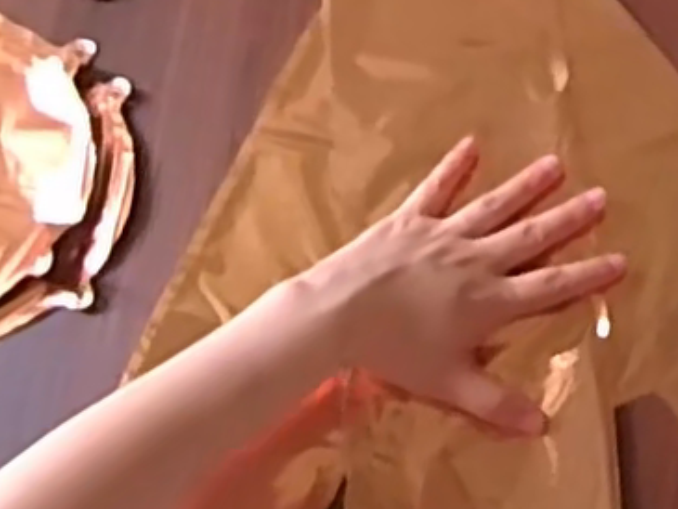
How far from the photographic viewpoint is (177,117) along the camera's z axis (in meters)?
0.597

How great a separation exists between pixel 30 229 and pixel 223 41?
141 mm

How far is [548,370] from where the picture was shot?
1.682 ft

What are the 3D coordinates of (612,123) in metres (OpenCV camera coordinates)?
(0.145, -0.070, 0.554)

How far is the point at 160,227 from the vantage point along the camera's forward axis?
57.6cm

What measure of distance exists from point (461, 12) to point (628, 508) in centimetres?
28.4

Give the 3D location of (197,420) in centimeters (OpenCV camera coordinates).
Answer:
(-5.5, 6.8, 44.6)

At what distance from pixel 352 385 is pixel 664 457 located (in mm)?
157

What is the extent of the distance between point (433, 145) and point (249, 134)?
9.6 cm

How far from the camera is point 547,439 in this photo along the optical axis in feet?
1.636

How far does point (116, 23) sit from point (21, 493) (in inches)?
11.74

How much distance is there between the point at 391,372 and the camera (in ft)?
1.584

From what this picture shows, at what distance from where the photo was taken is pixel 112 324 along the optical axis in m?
0.563

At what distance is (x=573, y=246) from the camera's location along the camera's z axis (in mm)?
543

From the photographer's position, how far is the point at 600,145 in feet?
1.811

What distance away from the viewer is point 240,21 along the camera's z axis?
61.7 centimetres

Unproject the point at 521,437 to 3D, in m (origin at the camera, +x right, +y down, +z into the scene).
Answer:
(0.087, 0.087, 0.495)
